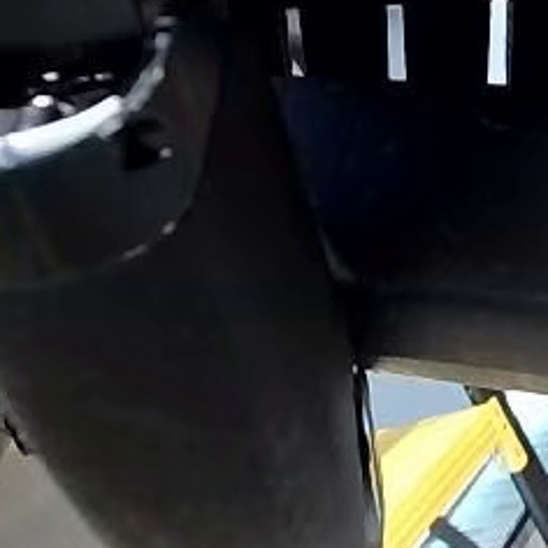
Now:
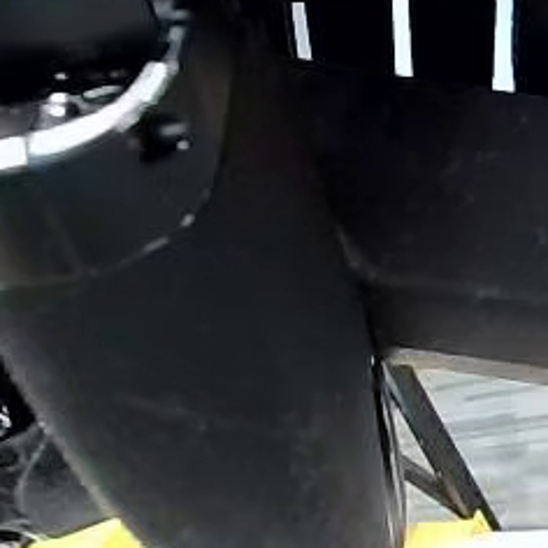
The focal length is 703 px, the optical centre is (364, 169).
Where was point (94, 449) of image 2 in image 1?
on the gripper
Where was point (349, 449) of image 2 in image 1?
on the gripper
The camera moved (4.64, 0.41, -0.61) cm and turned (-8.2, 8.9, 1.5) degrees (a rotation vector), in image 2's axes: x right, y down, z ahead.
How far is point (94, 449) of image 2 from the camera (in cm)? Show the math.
Match in image 1: it moves with the camera, so can't triangulate
Depth by eye ≈ 7.1 cm
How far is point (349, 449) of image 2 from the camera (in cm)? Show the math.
Match in image 1: it moves with the camera, so can't triangulate
Depth by eye ≈ 8.3 cm
